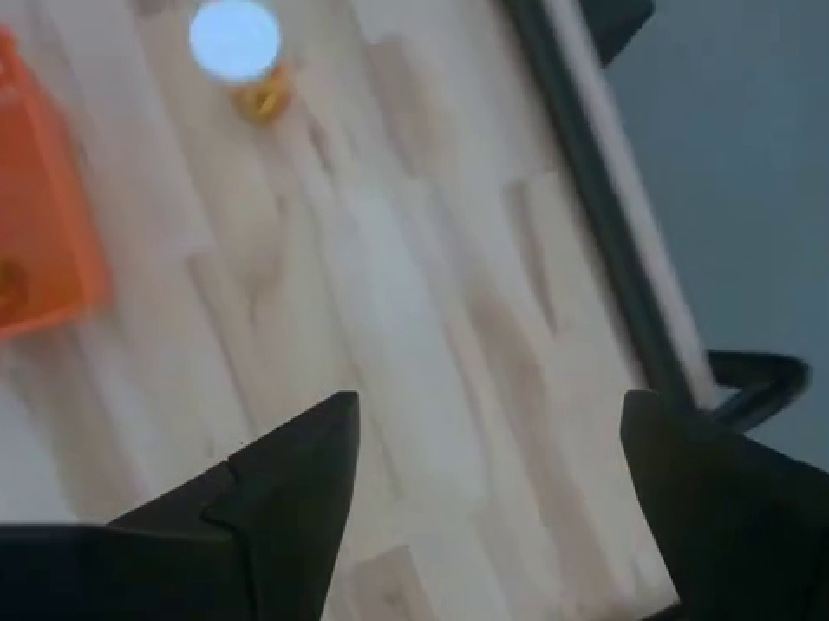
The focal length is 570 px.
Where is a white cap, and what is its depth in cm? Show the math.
Pixel: (234, 26)
Edges: (189, 41), (281, 41)
Size in the image = 281 - 189 = 92 px
True size ≈ 4.6 cm
Distance = focal length × true size / size in the image = 570 × 4.6 / 92 = 28.5 cm
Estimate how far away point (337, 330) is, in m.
0.352
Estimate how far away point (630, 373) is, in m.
0.371
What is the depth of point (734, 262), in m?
1.256
